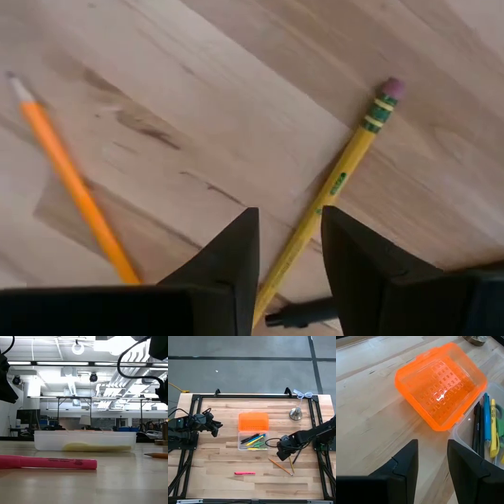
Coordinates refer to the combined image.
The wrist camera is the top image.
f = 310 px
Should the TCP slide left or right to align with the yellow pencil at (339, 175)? right
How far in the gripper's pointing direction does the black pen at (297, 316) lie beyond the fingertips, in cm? 2.1 centimetres
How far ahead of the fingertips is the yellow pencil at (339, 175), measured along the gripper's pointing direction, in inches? 0.8 inches
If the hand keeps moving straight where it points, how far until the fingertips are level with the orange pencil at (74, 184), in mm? 36 millimetres
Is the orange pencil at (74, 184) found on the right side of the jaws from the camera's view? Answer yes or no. no
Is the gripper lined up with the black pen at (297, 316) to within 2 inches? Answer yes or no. no
